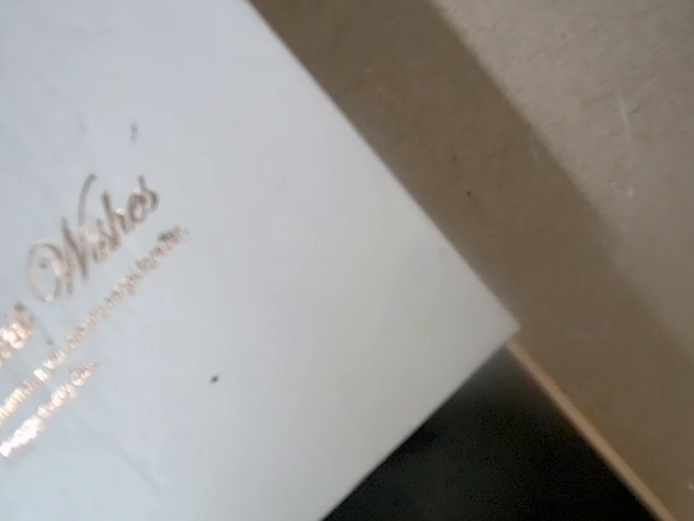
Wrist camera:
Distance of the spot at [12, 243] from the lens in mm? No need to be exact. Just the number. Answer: 80
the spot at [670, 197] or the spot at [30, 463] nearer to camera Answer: spot at [30, 463]
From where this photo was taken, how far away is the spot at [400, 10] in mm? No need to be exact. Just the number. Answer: 111
